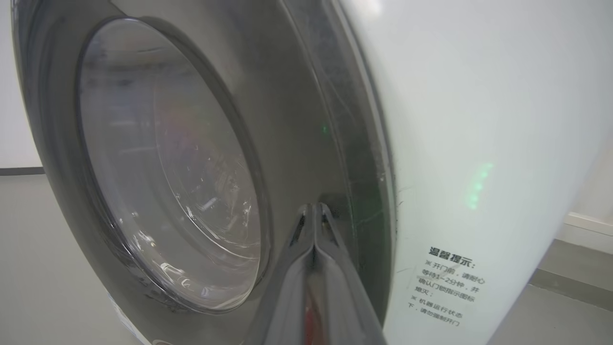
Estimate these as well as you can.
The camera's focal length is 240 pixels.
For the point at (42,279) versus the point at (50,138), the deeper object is the point at (42,279).
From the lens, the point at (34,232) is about 27.7in away.
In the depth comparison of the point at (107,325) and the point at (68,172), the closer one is the point at (68,172).
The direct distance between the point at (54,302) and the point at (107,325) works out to 6.9in.
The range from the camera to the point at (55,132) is 9.3in.
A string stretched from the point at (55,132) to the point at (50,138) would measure 0.4in.
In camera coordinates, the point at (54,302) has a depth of 22.4in.
